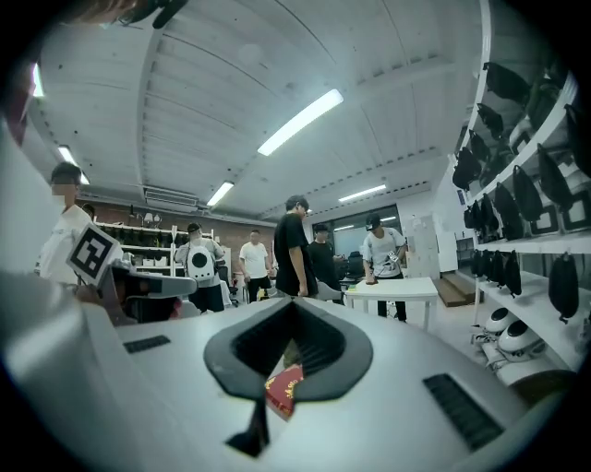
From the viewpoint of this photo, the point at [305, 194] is 3.9 metres away.
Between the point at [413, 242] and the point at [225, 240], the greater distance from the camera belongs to the point at [225, 240].
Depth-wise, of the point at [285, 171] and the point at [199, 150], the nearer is the point at [199, 150].
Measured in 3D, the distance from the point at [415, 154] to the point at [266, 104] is 2.9 metres.
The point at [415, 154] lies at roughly 2.1 metres from the camera.
